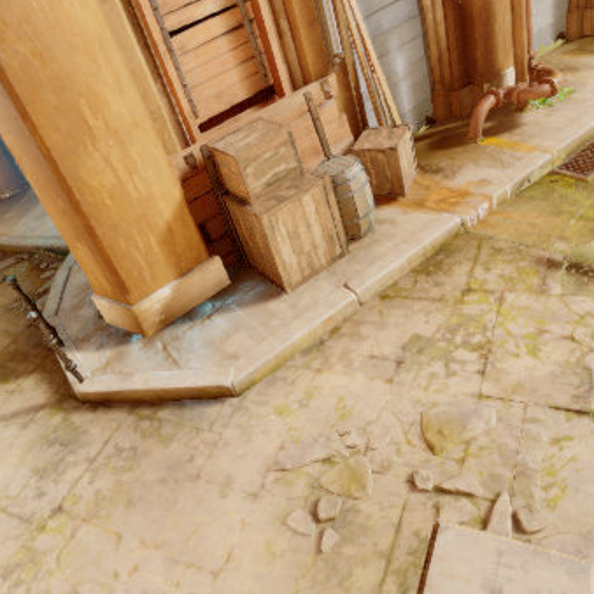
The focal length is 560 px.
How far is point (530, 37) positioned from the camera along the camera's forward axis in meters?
7.13

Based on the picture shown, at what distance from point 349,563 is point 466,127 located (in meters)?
5.82

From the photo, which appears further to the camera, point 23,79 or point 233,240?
point 233,240

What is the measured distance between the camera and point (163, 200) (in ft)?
17.7

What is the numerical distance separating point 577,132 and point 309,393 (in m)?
4.54

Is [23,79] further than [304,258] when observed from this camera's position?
No

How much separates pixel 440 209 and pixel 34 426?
482cm

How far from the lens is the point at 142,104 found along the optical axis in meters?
4.90

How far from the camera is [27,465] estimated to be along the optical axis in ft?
17.0

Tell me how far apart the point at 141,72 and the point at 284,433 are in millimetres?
3518

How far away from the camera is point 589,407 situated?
4178 mm

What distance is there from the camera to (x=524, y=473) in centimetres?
394

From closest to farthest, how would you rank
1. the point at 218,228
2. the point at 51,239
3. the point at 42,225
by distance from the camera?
1. the point at 218,228
2. the point at 51,239
3. the point at 42,225

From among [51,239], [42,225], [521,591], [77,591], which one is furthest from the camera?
[42,225]

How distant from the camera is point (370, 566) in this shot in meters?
3.74

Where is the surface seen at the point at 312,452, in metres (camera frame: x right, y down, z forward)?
(0.11, 1.19, 4.45)

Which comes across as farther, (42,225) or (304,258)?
(42,225)

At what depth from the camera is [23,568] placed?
14.3 ft

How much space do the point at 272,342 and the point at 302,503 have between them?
1561mm

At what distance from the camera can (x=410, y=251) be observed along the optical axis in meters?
5.76

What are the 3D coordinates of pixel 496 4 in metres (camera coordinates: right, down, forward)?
(2.52, -3.74, 7.03)

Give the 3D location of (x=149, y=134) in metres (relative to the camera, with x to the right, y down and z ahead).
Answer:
(-1.38, -1.53, 5.05)

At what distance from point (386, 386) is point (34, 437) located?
3.42 metres
